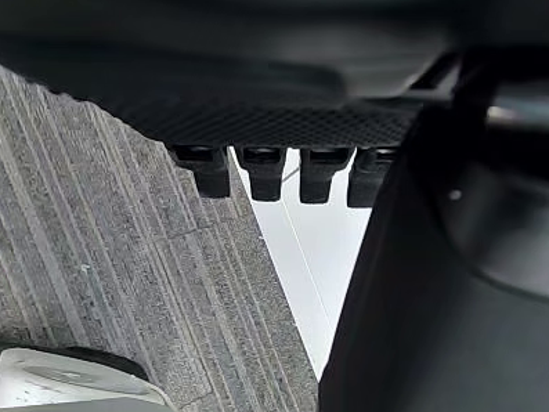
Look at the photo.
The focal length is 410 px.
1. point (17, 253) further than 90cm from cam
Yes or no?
No
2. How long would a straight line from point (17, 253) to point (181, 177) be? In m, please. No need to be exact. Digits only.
0.22
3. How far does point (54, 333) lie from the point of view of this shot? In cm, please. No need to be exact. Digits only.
49
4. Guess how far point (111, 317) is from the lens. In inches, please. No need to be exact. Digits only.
20
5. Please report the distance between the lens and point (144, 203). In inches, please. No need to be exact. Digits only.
22
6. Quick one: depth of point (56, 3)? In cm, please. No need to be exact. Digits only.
5
